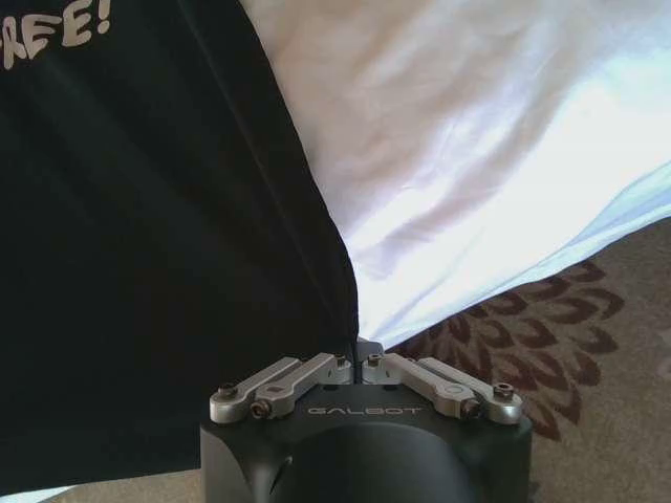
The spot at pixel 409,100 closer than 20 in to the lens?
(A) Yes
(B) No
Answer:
(A) Yes
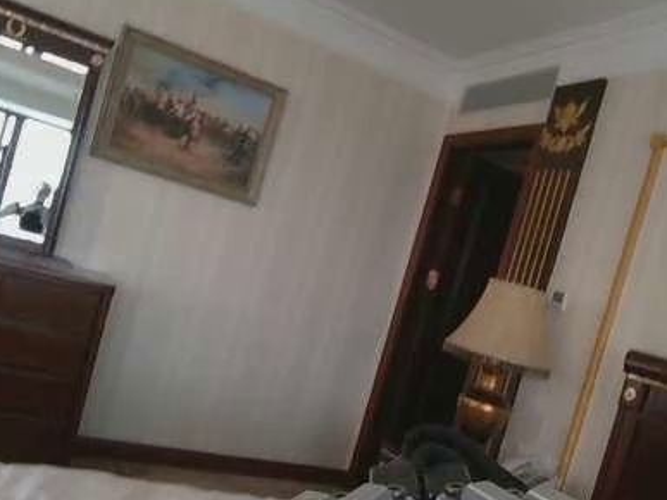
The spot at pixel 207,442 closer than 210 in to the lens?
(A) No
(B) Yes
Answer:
(B) Yes
